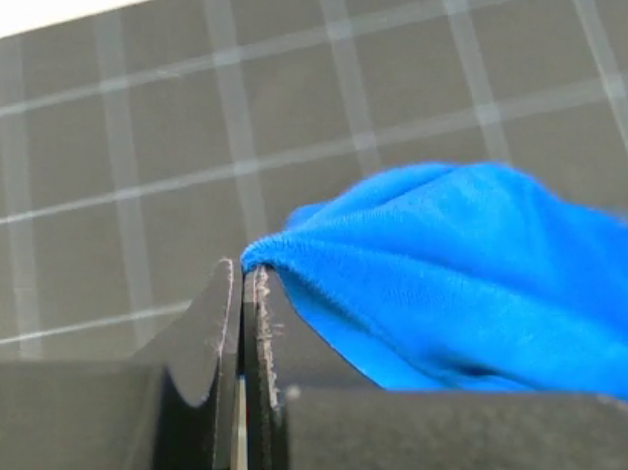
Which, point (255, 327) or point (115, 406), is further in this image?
point (255, 327)

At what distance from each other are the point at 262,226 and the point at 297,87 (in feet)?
0.43

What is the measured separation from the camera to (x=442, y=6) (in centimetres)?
53.9

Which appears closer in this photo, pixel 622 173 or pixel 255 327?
pixel 255 327

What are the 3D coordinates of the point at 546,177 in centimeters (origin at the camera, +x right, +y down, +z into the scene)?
(18.9, -4.8, 50.8)

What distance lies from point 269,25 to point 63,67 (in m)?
0.20

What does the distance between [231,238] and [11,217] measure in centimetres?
21.1

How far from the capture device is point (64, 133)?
1.775ft

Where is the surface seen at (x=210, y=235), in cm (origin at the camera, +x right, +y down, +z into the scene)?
(-9.1, 0.0, 51.6)

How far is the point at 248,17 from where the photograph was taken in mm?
550

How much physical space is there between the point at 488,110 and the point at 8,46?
0.46 metres

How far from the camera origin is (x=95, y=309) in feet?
1.68

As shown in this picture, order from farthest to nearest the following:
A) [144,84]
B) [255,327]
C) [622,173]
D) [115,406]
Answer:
[144,84] > [622,173] > [255,327] > [115,406]

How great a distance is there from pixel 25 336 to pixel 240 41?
0.33 metres

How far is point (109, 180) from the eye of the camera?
53.0 centimetres

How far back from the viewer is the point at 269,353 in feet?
0.29

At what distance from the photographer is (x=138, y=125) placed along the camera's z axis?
1.764ft

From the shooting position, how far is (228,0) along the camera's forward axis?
554 mm

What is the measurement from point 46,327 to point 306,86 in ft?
1.03

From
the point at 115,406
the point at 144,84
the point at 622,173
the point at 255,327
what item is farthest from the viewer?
the point at 144,84

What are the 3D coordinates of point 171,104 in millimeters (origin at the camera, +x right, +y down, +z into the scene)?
(-132, -121, 539)

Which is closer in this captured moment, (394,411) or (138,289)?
(394,411)

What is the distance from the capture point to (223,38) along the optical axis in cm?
54.8
